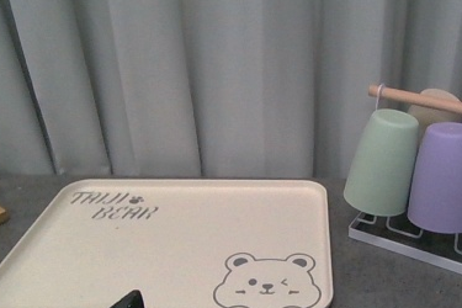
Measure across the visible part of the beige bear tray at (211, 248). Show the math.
Physical span ≈ 38.6 cm
Opposite edges: (12, 250), (329, 250)
Apparent span = 329 − 12 = 317 px
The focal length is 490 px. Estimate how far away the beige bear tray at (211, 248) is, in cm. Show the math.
Depth = focal length × physical span / apparent span = 490 × 38.6 / 317 = 59.7 cm
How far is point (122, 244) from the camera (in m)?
0.613
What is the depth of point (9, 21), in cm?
66.8
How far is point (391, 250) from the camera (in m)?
0.605
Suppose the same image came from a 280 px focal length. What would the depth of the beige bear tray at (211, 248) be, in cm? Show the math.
Depth = focal length × physical span / apparent span = 280 × 38.6 / 317 = 34.1 cm
